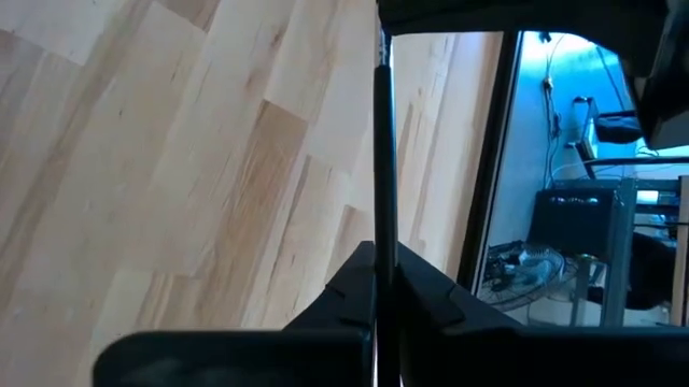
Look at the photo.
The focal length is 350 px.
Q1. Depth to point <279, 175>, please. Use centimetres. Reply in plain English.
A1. The camera is separated from point <279, 175> by 23.7cm.

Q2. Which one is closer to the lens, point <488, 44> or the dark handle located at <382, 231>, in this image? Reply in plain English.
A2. Of the two, point <488, 44> and the dark handle located at <382, 231>, the one nearest the camera is the dark handle located at <382, 231>.

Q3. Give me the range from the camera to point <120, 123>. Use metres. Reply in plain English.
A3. The z-distance from the camera to point <120, 123> is 0.175m.

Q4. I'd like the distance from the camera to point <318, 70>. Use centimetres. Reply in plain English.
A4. The camera sees point <318, 70> at a depth of 25.5cm.

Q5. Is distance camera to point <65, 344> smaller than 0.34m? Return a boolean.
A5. True

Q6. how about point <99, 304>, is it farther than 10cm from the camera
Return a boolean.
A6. True

